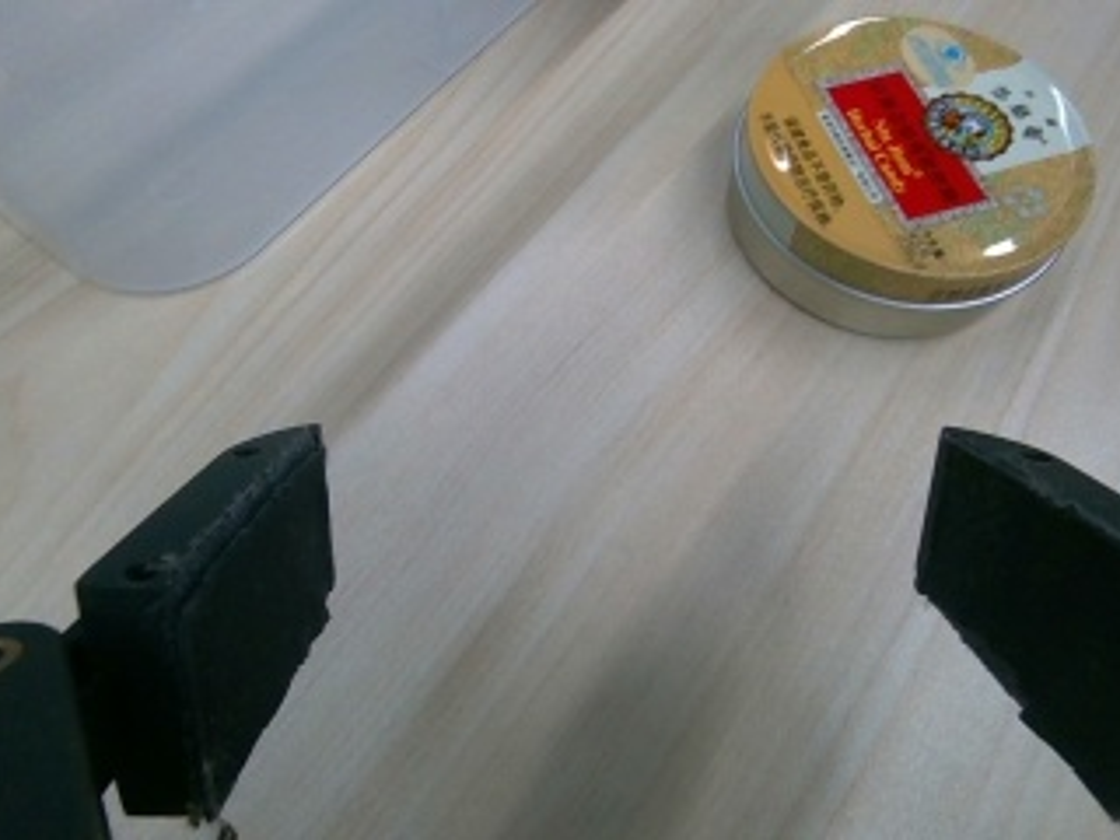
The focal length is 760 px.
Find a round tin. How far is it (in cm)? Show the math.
Position in the image: (911, 187)
Edge pixels: (750, 100), (1060, 255)
Apparent size = √((1060 − 750)² + (255 − 100)²) = 347 px
True size ≈ 6.7 cm
Depth = focal length × true size ÷ apparent size = 760 × 6.7 ÷ 347 = 14.7 cm
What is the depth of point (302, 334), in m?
0.161
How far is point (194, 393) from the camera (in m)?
0.156
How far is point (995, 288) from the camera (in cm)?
14.6
